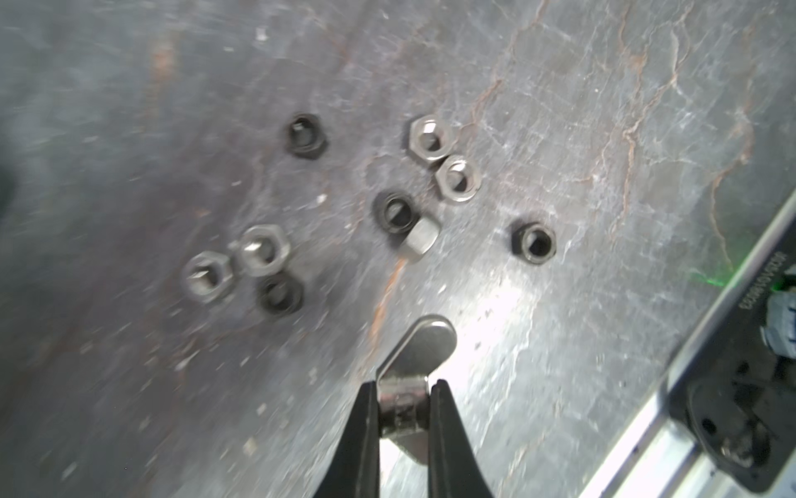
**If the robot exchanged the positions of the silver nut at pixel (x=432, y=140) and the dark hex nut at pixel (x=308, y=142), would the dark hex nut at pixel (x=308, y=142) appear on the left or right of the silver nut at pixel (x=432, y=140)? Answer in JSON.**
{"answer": "right"}

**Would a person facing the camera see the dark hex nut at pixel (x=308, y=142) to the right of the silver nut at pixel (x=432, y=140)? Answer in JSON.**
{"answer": "yes"}

